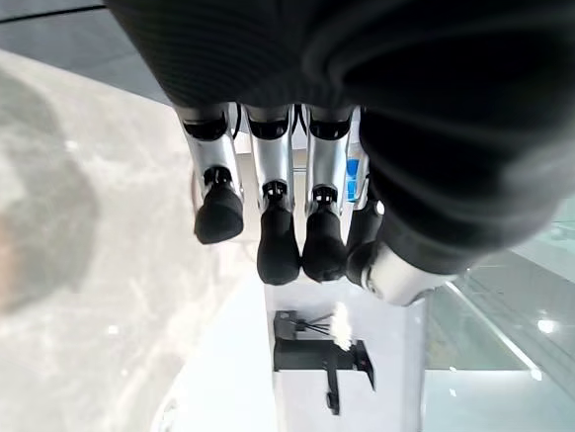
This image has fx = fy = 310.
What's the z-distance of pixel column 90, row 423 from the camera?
About 141 millimetres
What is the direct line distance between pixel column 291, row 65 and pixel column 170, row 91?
About 35 millimetres
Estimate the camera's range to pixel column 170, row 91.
About 81 millimetres
